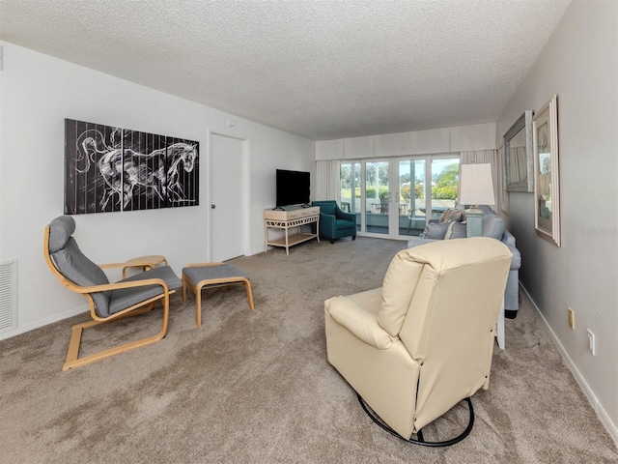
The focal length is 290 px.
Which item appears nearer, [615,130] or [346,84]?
[615,130]

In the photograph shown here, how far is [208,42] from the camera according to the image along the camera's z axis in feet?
7.50

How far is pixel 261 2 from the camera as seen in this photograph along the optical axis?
1.81 m

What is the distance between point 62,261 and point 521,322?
354 centimetres

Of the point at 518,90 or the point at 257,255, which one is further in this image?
the point at 257,255

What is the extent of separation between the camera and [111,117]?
294cm

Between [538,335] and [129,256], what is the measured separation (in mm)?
3903

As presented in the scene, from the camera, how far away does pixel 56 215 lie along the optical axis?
2561mm

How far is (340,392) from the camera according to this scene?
63.6 inches

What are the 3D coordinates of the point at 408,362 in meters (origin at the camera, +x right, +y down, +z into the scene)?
(0.42, 0.55, 1.21)

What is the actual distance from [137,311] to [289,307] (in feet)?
4.65

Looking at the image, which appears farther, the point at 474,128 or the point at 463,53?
the point at 474,128

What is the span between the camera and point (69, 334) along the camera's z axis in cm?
230

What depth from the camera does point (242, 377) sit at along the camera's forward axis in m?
1.77

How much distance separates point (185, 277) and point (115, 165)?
1.36 m

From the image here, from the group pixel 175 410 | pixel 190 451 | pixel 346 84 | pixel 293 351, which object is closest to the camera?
pixel 190 451

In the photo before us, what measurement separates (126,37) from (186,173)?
1673 mm

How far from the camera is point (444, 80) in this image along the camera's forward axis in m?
3.14

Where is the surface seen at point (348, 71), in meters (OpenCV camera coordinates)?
(0.39, -1.61, 2.86)

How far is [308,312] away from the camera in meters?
2.69

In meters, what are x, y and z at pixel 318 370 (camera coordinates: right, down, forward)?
(0.06, 0.88, 1.82)

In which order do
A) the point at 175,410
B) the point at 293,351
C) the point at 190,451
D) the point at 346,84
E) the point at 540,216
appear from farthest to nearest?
the point at 346,84 → the point at 540,216 → the point at 293,351 → the point at 175,410 → the point at 190,451

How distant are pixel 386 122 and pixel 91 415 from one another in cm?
519
